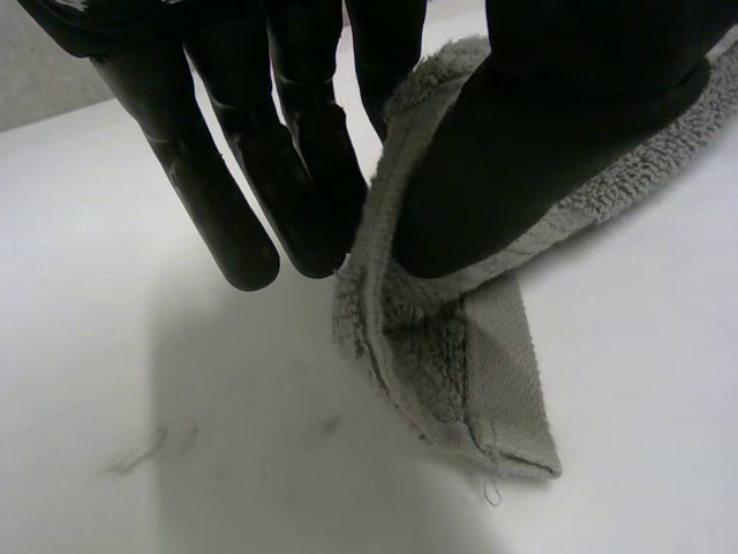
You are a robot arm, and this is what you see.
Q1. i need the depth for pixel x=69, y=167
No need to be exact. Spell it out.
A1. Four hundred twelve millimetres

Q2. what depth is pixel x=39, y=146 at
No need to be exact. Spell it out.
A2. Four hundred sixty-six millimetres

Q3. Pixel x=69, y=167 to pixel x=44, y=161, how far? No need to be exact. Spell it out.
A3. Forty-seven millimetres

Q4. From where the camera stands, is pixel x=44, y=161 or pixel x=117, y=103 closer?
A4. Pixel x=44, y=161

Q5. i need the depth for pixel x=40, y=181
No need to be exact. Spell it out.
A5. Four hundred one millimetres

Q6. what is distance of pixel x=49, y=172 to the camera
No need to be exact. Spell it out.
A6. Four hundred fourteen millimetres

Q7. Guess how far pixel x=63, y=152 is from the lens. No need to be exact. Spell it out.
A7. Four hundred forty-one millimetres

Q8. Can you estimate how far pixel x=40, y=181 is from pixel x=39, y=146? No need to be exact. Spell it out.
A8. Ninety-six millimetres

